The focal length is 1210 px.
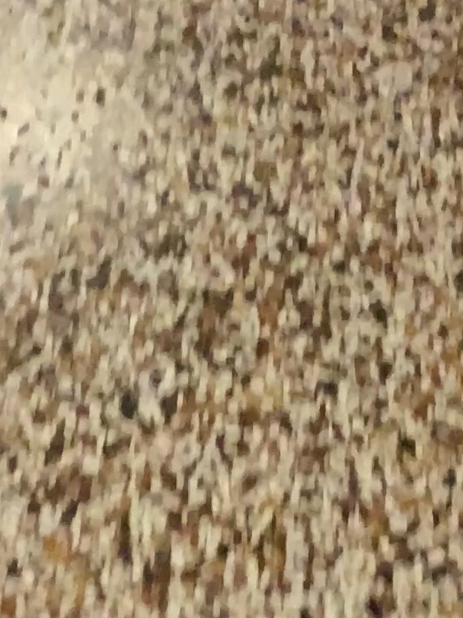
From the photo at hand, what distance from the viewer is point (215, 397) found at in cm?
129

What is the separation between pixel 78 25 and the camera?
5.30 ft

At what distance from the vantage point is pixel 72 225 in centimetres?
142

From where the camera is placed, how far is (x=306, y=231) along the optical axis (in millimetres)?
1433

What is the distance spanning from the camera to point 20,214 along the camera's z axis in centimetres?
142

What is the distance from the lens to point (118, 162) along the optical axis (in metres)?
1.48

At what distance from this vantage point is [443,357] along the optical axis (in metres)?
1.34

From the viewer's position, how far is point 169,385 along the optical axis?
1.30m

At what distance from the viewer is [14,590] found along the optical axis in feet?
3.78

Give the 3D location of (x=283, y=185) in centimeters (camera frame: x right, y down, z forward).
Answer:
(6, -15, 147)

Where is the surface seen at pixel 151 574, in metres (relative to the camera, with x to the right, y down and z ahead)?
(-0.08, 0.26, 1.17)
